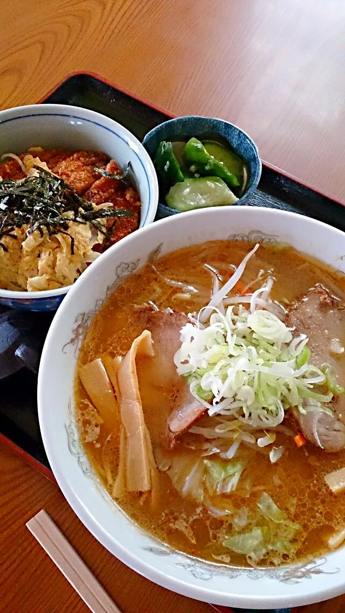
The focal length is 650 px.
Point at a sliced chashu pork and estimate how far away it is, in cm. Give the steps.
Position in the image: (167, 375)
Opposite edges: (159, 311), (172, 444)
Size in the image = √((172 - 159)² + (444 - 311)²) = 134 px
Real size ≈ 7.7 cm
Depth = focal length × real size / size in the image = 650 × 7.7 / 134 = 37.4 cm
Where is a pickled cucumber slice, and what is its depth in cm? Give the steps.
Position in the image: (199, 194)
Opposite edges: (165, 197), (231, 191)
Size in the image = √((231 - 165)² + (197 - 191)²) = 66 px
Real size ≈ 4.6 cm
Depth = focal length × real size / size in the image = 650 × 4.6 / 66 = 45.3 cm
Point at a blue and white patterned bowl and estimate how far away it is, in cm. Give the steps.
Position in the image: (208, 132)
Opposite edges: (147, 132), (260, 162)
Size in the image = √((260 - 147)² + (162 - 132)²) = 117 px
Real size ≈ 8.4 cm
Depth = focal length × real size / size in the image = 650 × 8.4 / 117 = 46.7 cm
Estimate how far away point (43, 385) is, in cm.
34.4
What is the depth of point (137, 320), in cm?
39.0
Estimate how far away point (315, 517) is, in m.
0.355
